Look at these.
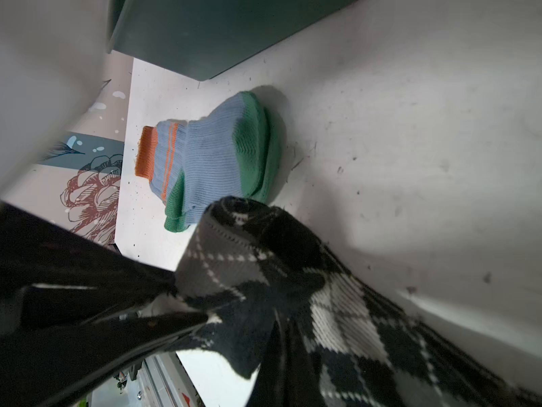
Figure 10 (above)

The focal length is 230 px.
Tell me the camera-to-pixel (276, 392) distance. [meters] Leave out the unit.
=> 0.060
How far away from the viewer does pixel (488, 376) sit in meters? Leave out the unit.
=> 0.069
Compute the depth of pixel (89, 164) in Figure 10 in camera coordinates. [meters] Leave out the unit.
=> 0.618
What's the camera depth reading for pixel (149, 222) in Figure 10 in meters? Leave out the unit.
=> 0.381
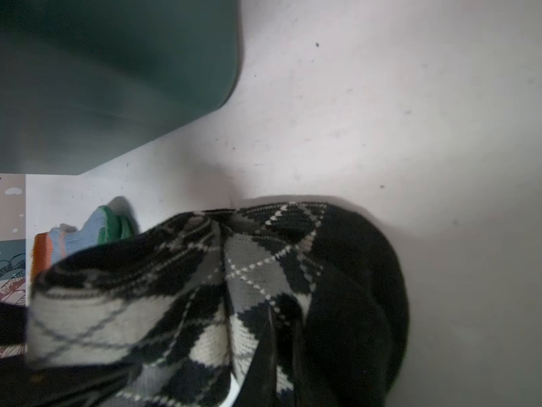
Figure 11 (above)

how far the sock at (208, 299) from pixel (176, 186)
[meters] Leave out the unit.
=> 0.088
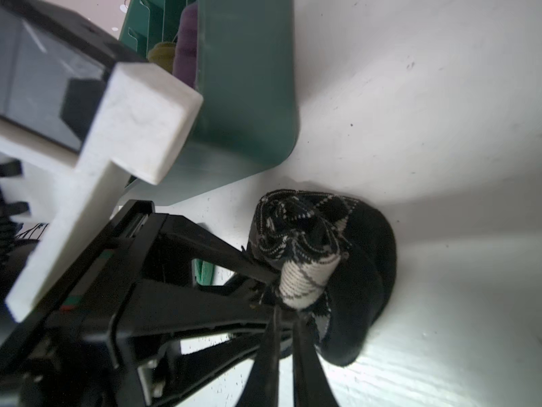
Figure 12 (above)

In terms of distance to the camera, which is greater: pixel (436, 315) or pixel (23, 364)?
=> pixel (436, 315)
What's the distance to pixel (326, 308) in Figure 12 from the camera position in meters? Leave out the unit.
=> 0.111
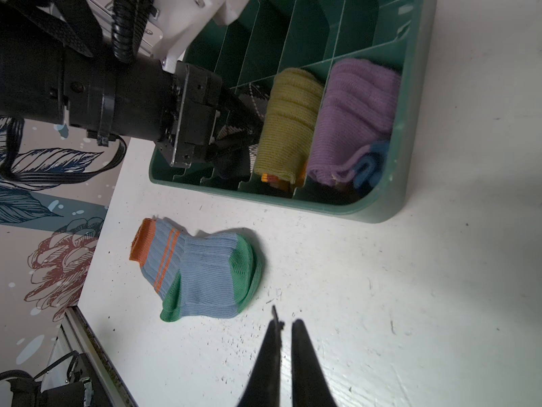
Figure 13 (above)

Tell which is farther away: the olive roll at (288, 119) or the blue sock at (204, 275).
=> blue sock
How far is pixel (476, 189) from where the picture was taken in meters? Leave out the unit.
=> 0.154
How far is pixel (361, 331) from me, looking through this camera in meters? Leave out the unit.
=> 0.182
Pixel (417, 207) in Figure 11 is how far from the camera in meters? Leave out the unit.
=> 0.071
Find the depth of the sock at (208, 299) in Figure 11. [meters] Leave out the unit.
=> 0.095
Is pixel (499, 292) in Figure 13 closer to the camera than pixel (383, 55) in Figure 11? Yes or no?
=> no
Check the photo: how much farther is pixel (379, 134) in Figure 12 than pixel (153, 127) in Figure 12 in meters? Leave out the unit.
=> 0.052
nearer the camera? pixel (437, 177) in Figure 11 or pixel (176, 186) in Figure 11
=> pixel (437, 177) in Figure 11
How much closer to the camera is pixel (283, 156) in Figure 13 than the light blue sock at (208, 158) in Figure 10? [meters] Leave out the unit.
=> 0.030
